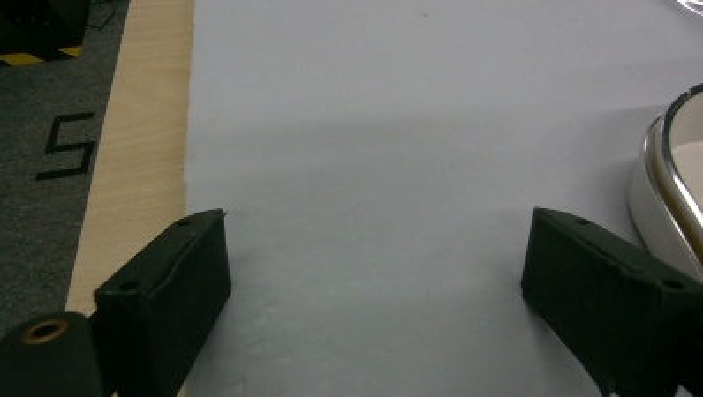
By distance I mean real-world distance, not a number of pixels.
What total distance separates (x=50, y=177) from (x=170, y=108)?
0.950 metres

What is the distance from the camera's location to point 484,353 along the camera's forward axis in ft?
0.273

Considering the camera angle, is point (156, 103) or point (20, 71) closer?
point (156, 103)

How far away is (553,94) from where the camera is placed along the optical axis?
13.9cm

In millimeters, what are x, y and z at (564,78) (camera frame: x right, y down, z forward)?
(79, -45, 143)

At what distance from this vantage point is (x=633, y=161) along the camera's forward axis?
125 mm

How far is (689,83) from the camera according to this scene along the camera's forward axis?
0.465ft

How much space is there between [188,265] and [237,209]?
40 millimetres

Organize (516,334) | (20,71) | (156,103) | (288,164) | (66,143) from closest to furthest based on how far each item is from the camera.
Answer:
(516,334), (288,164), (156,103), (66,143), (20,71)

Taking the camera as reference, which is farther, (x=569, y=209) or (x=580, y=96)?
(x=580, y=96)

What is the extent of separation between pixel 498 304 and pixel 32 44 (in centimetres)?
142.2

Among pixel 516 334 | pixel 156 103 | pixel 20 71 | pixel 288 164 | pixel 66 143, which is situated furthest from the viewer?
pixel 20 71

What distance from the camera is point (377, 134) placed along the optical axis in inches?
5.15

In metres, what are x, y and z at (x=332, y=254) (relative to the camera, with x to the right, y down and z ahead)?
(-0.005, 0.014, 0.094)

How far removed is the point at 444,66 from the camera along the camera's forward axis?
0.146 m

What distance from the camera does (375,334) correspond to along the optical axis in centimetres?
8.5

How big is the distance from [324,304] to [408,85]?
89 mm

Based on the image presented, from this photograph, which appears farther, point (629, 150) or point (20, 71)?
point (20, 71)

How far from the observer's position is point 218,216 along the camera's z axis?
8.6 cm

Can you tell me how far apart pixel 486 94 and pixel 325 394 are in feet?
0.369

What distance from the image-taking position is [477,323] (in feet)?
0.288

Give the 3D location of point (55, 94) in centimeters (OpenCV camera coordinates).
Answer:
(-78.6, -27.7, 100.2)

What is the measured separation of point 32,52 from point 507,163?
4.623ft
